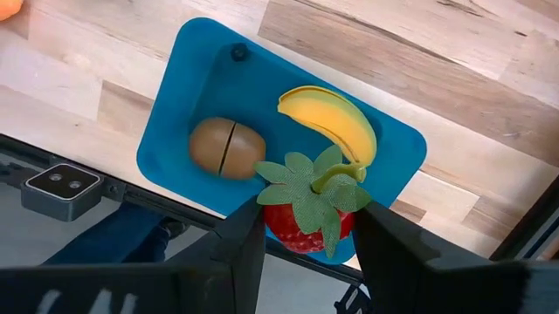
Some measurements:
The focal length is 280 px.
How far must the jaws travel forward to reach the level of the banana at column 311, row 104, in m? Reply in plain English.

Projected onto the approach axis, the distance from the fingertips to the banana at column 311, row 104 comes to 0.127 meters.

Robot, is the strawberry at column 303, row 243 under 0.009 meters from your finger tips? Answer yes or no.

no

